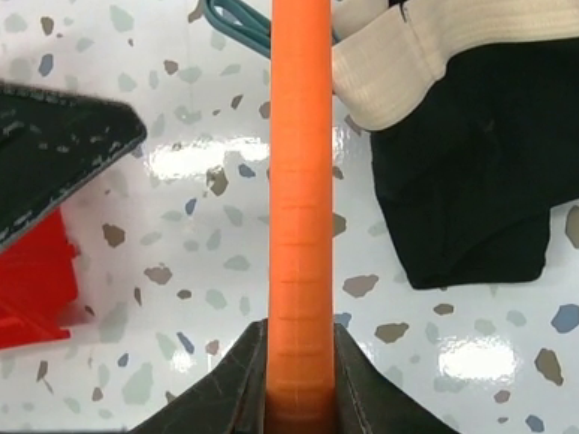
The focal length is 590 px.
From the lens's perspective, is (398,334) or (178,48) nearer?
(398,334)

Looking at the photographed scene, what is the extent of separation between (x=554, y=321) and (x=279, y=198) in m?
0.237

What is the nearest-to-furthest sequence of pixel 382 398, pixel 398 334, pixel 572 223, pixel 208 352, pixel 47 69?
pixel 382 398 → pixel 572 223 → pixel 398 334 → pixel 208 352 → pixel 47 69

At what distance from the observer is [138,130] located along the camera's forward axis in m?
0.190

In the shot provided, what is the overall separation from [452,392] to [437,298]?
2.02 inches

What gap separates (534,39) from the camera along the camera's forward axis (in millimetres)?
265

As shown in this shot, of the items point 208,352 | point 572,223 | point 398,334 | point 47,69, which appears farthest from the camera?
point 47,69

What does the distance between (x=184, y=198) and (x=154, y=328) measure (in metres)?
0.088

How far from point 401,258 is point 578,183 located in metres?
0.092

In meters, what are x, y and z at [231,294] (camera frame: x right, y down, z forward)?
(-0.036, 0.048, 0.360)

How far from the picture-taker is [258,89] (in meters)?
0.353

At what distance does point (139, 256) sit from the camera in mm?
387

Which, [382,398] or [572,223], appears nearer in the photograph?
[382,398]

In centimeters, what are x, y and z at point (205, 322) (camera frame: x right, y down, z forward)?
(-5.2, 6.6, 36.7)

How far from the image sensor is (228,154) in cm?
36.1

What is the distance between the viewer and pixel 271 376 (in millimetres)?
97

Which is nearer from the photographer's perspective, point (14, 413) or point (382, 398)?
point (382, 398)

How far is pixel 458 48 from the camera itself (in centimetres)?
28.1

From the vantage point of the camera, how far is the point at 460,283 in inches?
11.54

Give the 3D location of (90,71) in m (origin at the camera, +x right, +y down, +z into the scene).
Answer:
(-0.132, -0.096, 0.402)

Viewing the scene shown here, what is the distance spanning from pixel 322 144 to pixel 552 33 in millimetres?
206

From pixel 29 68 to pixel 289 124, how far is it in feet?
1.250

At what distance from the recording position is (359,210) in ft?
1.077
